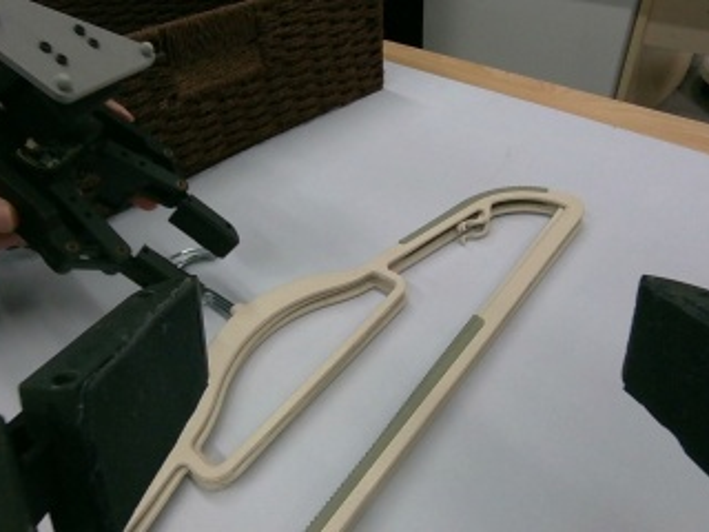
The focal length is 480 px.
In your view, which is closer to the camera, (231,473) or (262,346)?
(231,473)

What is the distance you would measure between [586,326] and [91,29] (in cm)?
29.5

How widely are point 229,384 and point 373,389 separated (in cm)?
7.9

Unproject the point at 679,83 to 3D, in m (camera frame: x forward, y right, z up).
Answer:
(1.651, 1.150, 0.648)

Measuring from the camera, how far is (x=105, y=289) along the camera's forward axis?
33.5 cm

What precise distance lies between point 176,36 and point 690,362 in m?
0.389

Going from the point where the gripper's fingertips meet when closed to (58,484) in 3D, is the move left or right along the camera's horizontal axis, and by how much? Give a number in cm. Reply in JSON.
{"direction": "left", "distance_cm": 5.1}

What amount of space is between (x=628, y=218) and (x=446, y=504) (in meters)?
0.239

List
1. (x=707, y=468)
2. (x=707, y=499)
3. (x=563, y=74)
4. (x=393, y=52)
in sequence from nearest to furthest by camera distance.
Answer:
(x=707, y=468)
(x=707, y=499)
(x=393, y=52)
(x=563, y=74)

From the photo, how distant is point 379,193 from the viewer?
38.4 cm

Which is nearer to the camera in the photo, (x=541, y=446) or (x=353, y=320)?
(x=541, y=446)

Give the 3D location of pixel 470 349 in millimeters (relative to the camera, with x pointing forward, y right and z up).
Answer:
(259, 63, -45)

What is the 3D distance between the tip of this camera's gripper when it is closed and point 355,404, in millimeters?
152

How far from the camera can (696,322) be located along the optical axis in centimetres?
7.5

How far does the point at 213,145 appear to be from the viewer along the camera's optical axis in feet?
1.401

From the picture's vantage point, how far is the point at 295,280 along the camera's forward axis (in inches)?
12.31

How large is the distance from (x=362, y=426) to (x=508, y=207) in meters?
0.197

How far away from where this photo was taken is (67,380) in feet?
0.207

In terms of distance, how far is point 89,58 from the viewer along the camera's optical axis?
0.746 ft

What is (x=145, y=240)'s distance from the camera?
37.1cm

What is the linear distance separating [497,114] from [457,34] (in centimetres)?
132.6

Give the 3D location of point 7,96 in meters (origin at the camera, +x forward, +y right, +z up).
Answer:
(0.230, -0.162, 0.079)

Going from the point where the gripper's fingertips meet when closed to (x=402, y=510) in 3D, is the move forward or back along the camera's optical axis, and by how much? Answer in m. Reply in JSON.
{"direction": "forward", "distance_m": 0.096}

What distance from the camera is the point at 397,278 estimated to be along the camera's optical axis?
0.990 feet

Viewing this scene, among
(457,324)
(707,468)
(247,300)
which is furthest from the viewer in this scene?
(247,300)

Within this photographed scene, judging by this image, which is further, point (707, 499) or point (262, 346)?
point (262, 346)

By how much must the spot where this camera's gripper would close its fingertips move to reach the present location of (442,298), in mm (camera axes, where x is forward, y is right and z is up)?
(184, 41, -13)
